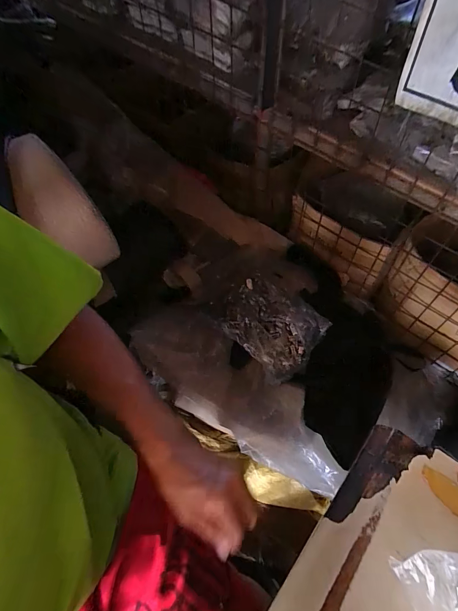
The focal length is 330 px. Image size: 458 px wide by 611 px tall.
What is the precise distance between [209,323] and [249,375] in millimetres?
152

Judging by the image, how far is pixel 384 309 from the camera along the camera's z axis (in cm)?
85.7

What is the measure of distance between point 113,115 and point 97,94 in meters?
0.11

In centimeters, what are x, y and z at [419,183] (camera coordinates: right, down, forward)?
(36.6, -22.0, 60.6)

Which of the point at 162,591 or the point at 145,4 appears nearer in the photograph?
the point at 162,591

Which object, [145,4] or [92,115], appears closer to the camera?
[145,4]

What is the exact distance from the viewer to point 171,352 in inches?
30.90

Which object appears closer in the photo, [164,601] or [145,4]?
[164,601]

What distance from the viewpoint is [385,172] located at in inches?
25.25

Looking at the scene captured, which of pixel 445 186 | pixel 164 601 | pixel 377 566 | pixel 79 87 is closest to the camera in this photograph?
pixel 377 566

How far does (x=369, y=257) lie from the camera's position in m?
0.79

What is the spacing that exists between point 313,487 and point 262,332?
0.35 m

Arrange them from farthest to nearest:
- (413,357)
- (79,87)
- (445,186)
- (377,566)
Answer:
(79,87) → (413,357) → (445,186) → (377,566)

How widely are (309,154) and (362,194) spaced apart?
193 mm

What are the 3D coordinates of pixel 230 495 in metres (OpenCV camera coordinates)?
(0.004, 0.187, 0.295)

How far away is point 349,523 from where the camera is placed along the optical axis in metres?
0.26

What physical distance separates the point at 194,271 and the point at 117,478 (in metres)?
0.58

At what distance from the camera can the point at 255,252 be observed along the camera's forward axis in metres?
0.94

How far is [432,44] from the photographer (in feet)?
1.56

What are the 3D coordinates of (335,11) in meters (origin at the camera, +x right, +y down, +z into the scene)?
(0.188, -0.481, 0.597)

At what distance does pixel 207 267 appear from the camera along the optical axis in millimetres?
898

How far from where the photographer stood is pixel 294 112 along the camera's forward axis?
0.74 m
